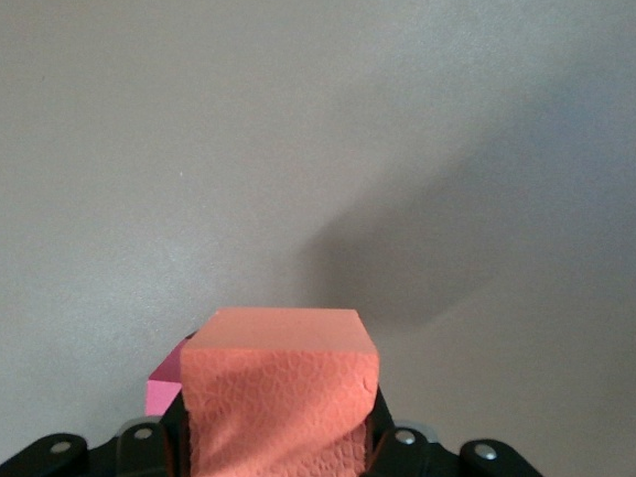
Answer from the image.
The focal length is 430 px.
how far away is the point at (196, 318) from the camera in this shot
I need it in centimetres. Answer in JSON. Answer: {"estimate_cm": 26.4}
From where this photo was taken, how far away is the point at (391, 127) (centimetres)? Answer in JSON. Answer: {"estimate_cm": 24.9}
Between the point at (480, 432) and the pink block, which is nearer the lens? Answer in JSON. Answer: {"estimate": "pink block"}
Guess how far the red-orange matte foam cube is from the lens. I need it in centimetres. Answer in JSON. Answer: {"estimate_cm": 12.3}
